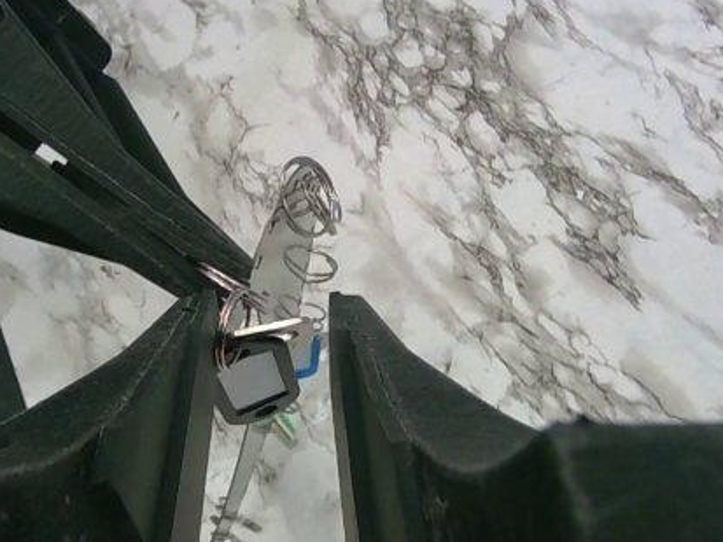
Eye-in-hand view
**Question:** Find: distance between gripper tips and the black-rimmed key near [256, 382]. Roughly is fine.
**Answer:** About 2 cm straight-line.

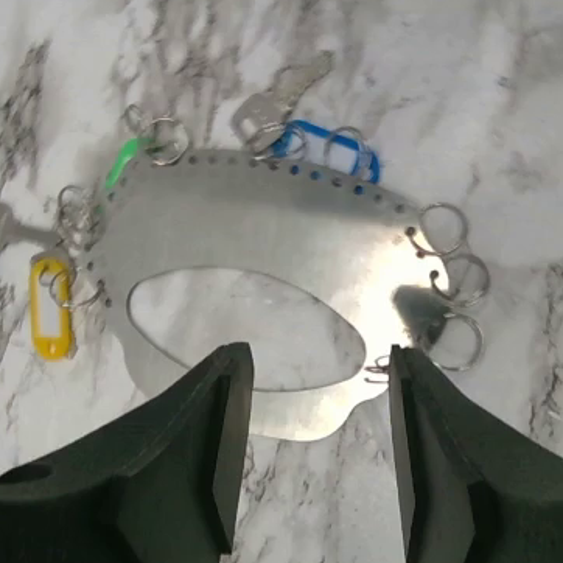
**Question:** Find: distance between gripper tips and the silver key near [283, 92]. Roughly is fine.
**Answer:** About 15 cm straight-line.

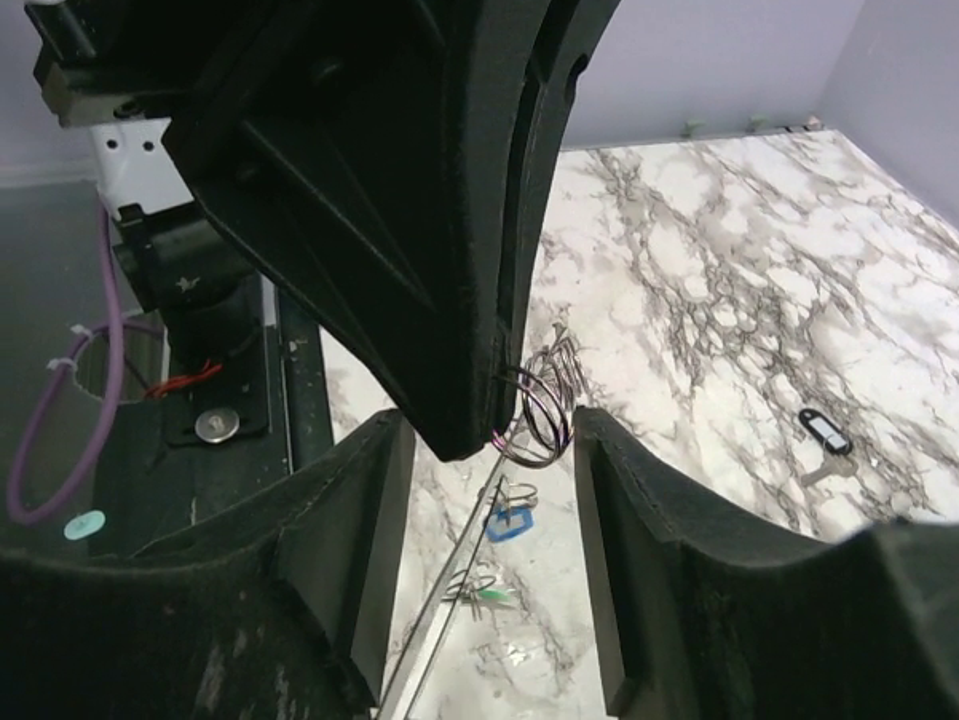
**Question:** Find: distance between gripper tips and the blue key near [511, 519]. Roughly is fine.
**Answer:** About 30 cm straight-line.

